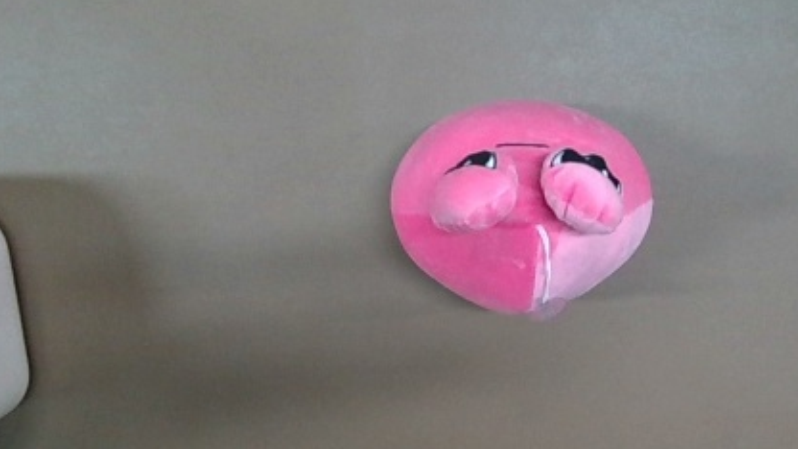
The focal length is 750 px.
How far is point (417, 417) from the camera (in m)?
0.66
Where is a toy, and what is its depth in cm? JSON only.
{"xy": [520, 198], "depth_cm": 45.8}
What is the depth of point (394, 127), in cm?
60.2
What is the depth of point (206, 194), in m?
0.62
